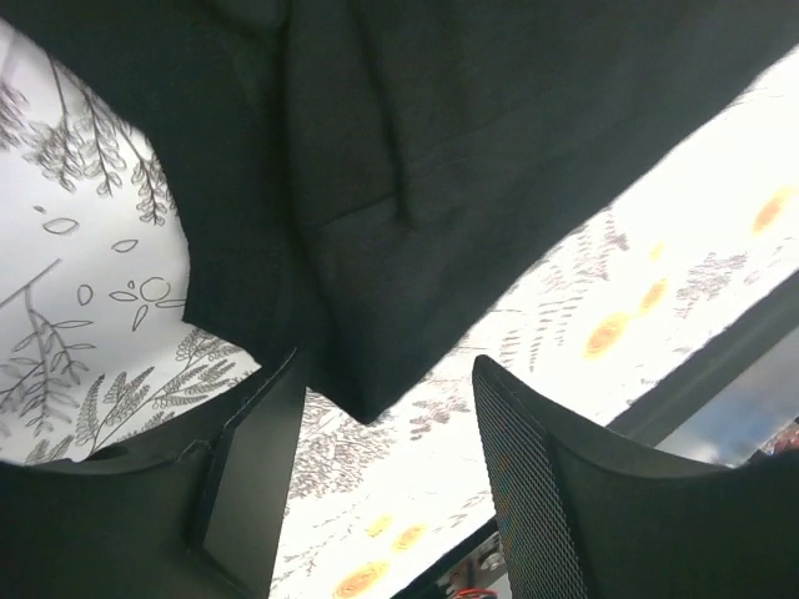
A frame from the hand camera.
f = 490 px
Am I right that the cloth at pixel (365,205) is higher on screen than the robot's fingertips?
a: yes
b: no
a
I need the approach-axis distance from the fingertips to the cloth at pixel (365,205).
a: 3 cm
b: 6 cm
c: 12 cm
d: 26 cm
a
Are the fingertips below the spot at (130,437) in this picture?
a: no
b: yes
a
